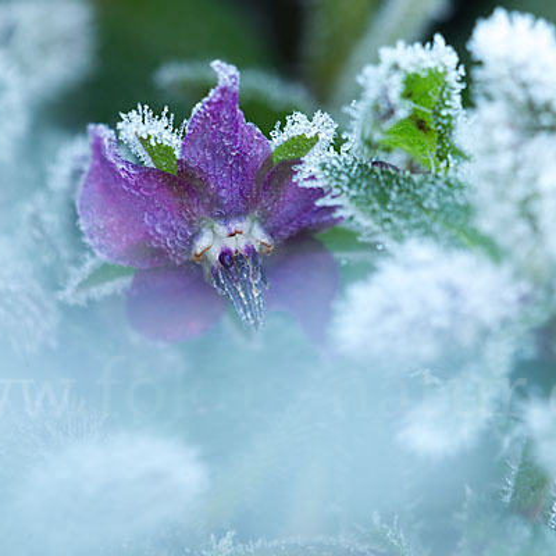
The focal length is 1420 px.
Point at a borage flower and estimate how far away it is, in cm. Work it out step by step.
Pixel: (209, 214)
Opposite edges: (92, 164), (334, 264)
Span in pixels = √((334 − 92)² + (264 − 164)²) = 262 px
True span ≈ 2.4 cm
Depth = focal length × true span ÷ span in pixels = 1420 × 2.4 ÷ 262 = 13.0 cm
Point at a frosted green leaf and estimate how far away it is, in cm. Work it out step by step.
Pixel: (395, 200)
Opposite edges: (302, 170), (488, 241)
Span in pixels = √((488 − 302)² + (241 − 170)²) = 199 px
True span ≈ 1.7 cm
Depth = focal length × true span ÷ span in pixels = 1420 × 1.7 ÷ 199 = 12.1 cm
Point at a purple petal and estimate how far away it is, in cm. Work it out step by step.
Pixel: (224, 149)
Opposite edges: (217, 61), (228, 216)
Span in pixels = √((228 − 217)² + (216 − 61)²) = 155 px
True span ≈ 1.4 cm
Depth = focal length × true span ÷ span in pixels = 1420 × 1.4 ÷ 155 = 12.8 cm
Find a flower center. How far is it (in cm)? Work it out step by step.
Pixel: (235, 263)
Opposite edges: (221, 221), (257, 327)
Span in pixels = √((257 − 221)² + (327 − 221)²) = 112 px
True span ≈ 1.0 cm
Depth = focal length × true span ÷ span in pixels = 1420 × 1.0 ÷ 112 = 12.7 cm
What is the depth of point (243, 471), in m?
0.14
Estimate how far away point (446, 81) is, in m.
0.12
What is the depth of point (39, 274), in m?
0.14
